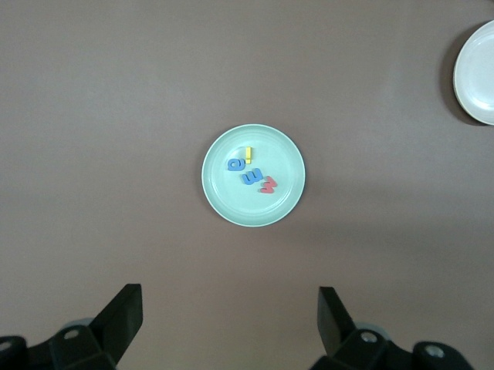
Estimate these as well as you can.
jaw tip to the round pale mint-green plate seen at (239, 202) distance:
44.1 cm
